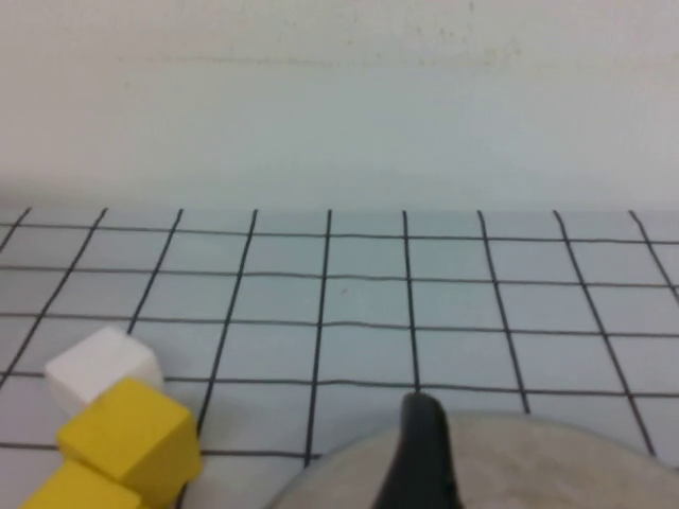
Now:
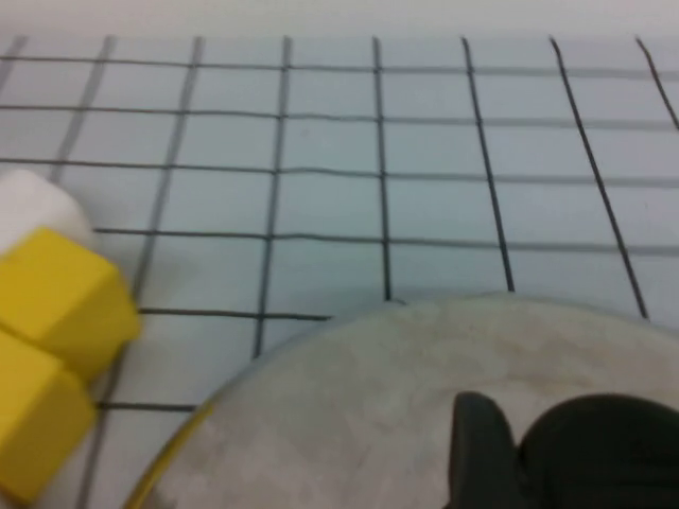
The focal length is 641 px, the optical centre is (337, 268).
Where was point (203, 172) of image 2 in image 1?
[257, 326]
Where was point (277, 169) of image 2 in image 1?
[320, 322]
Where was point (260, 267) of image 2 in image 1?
[307, 410]
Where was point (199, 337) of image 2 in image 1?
[255, 474]
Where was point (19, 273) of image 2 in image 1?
[112, 415]
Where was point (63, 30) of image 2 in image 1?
[140, 206]
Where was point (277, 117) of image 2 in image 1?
[322, 277]
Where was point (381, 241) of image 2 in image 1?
[413, 386]
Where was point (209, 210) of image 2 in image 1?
[262, 359]
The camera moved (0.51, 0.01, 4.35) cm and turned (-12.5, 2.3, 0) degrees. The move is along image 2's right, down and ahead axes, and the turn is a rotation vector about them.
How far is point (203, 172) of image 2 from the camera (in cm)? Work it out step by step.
Match in image 1: (257, 326)
Lens distortion: small
Corrected for the turn = (257, 326) rotated by (12.5, -2.3, 0) degrees = (230, 185)
Disparity in x = 230 - 203 = 27 px
Pixels from centre = 230 - 337 = -107 px
Depth = (focal length * move right - pixels from centre * move ahead) / disparity = (641 * 0.51 - (-107) * 4.35) / 27 = (326.91 - (-465.45)) / 27 = 792.36 / 27 = 29.3 cm
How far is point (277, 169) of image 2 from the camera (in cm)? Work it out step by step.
Match in image 1: (320, 322)
Lens distortion: small
Corrected for the turn = (320, 322) rotated by (12.5, -2.3, 0) degrees = (294, 181)
Disparity in x = 294 - 277 = 17 px
Pixels from centre = 294 - 337 = -43 px
Depth = (focal length * move right - pixels from centre * move ahead) / disparity = (641 * 0.51 - (-43) * 4.35) / 17 = (326.91 - (-187.05)) / 17 = 513.96 / 17 = 30.2 cm
